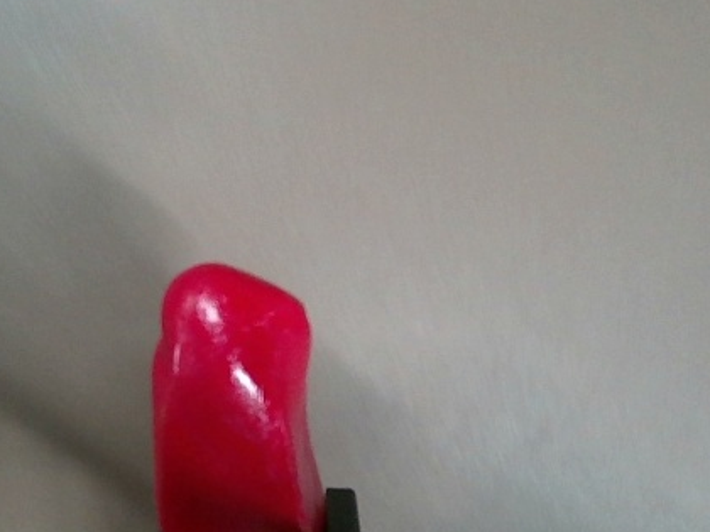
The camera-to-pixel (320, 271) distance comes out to 7.1 inches.
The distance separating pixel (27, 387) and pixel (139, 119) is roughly 3.0 inches.
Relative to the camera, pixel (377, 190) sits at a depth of 7.2 inches.
